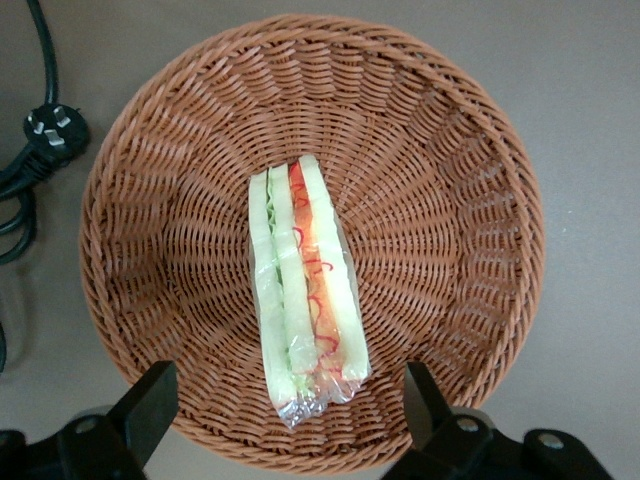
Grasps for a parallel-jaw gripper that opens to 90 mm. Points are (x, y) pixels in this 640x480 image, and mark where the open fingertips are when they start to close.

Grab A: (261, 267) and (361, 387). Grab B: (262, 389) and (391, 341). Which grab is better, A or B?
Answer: B

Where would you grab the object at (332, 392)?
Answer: [[242, 359], [386, 297]]

